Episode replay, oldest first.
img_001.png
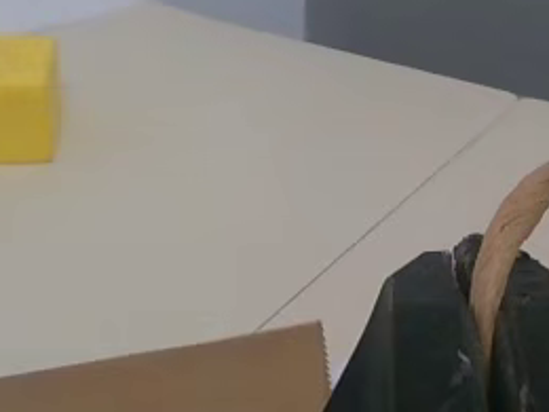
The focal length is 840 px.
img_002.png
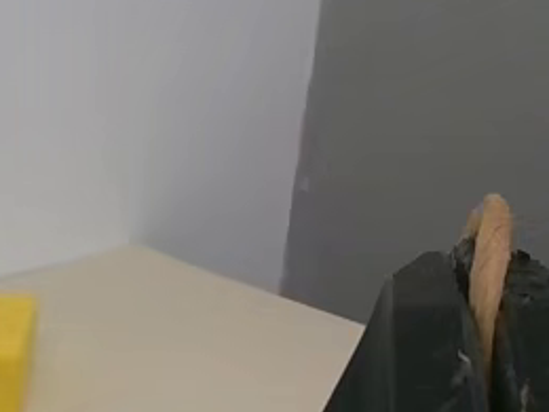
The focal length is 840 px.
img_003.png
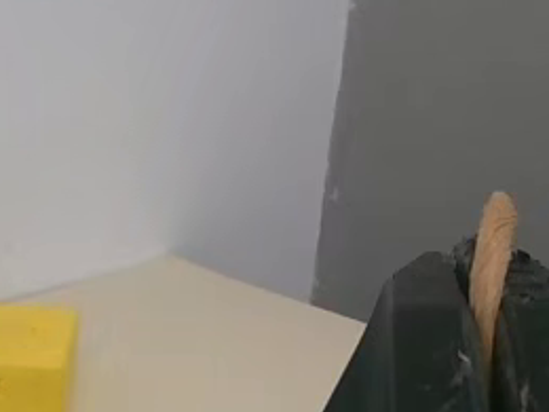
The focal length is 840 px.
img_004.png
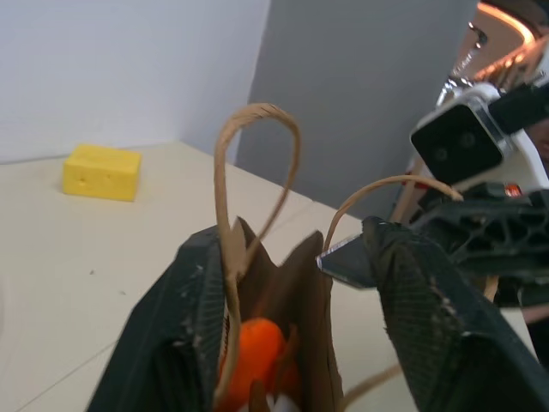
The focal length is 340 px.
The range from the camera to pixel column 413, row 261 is 0.071 m.
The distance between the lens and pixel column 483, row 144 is 0.167 m.
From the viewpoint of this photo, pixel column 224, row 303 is 0.076 m away.
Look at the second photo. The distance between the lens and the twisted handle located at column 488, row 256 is 0.081 m.
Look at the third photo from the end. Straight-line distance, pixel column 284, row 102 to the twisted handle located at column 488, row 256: 0.904 m.
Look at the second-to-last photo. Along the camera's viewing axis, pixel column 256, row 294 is 0.774 m out.
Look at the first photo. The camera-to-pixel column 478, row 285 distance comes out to 0.075 m.
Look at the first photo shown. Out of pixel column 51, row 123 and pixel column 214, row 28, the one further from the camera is pixel column 214, row 28.
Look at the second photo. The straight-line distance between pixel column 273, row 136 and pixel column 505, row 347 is 0.915 m.
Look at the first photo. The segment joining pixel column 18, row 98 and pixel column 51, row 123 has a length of 0.025 m.
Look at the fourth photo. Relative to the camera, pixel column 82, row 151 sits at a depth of 0.508 m.
